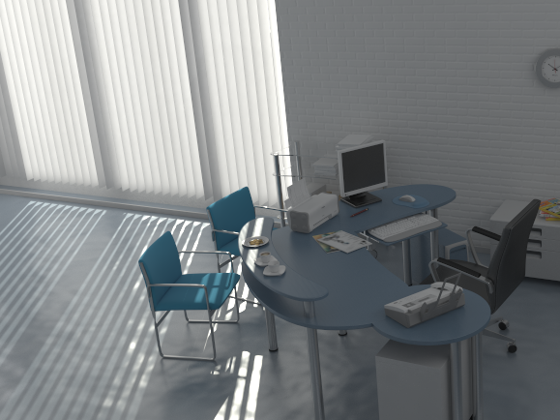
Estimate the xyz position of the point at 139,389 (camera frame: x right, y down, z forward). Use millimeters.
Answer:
(-872, 1119, 5407)

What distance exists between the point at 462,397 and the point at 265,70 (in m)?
3.72

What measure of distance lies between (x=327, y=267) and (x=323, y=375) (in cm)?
77

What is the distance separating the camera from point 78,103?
855 centimetres

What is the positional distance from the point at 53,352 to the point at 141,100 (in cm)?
295

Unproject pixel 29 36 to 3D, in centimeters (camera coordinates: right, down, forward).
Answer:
(-246, -171, 858)

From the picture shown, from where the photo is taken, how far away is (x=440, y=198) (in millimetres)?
5884

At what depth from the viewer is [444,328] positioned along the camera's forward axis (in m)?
4.19

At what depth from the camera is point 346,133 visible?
7.07 m

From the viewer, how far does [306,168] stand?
23.2 feet

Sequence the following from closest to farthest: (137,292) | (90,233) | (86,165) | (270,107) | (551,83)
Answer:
1. (551,83)
2. (137,292)
3. (270,107)
4. (90,233)
5. (86,165)

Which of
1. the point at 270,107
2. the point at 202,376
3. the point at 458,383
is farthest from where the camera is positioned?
the point at 270,107

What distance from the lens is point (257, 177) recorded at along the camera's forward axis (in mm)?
7754

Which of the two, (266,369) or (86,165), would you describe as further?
(86,165)

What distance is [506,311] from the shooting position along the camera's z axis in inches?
231

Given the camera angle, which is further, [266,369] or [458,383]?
[266,369]

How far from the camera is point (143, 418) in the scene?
5103mm

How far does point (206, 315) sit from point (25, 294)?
1.63m

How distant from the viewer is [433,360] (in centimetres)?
422

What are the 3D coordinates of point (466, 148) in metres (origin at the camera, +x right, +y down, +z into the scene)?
(1.45, -0.48, 6.58)

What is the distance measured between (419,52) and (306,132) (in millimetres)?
1259

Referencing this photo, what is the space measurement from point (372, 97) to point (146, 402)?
3.03 meters

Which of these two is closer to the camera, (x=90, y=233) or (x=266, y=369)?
(x=266, y=369)
